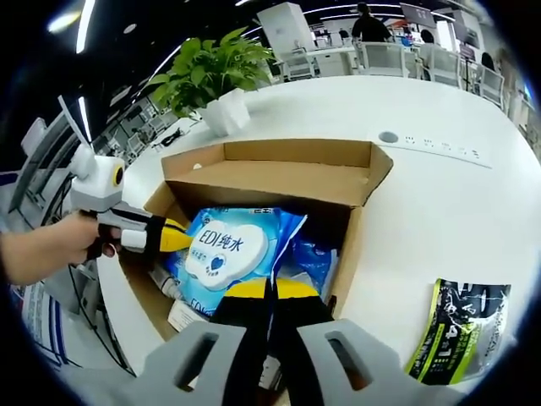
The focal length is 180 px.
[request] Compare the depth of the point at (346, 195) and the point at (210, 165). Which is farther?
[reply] point at (210, 165)
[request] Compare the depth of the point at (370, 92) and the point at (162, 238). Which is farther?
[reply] point at (370, 92)
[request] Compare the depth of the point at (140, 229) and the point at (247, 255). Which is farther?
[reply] point at (140, 229)
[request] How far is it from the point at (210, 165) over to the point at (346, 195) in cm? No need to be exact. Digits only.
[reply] 28
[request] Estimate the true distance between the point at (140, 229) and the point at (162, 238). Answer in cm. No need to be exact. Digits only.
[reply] 3
